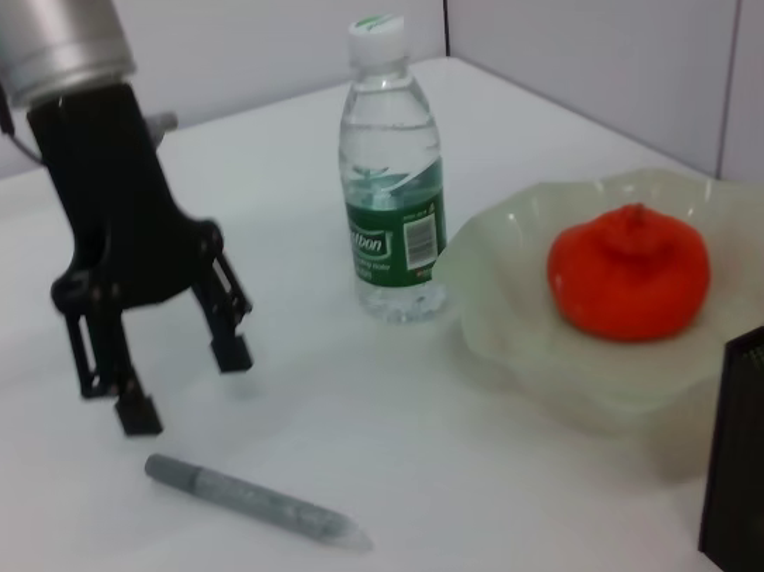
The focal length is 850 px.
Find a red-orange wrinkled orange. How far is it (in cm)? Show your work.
Pixel: (631, 269)
Edge pixels: (609, 212), (652, 339)
Apparent size = √((652 - 609)² + (339 - 212)²) = 134 px
True size ≈ 7.4 cm
Distance = focal length × true size / apparent size = 850 × 7.4 / 134 = 46.9 cm
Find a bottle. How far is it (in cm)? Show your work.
Pixel: (390, 156)
Edge pixels: (379, 16), (401, 323)
Apparent size = √((401 - 379)² + (323 - 16)²) = 308 px
True size ≈ 18.2 cm
Distance = focal length × true size / apparent size = 850 × 18.2 / 308 = 50.2 cm
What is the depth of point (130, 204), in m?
0.377
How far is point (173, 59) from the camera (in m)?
0.850
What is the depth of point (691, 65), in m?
0.614
